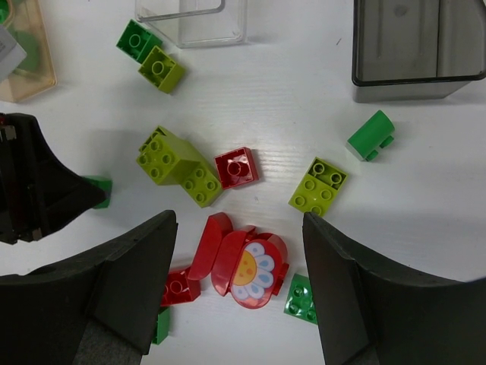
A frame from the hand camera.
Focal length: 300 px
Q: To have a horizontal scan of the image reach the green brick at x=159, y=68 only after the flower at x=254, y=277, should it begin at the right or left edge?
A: right
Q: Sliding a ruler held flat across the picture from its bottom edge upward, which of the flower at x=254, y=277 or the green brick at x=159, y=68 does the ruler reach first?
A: the flower
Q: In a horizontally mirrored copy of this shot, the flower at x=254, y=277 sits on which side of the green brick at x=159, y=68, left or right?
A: left
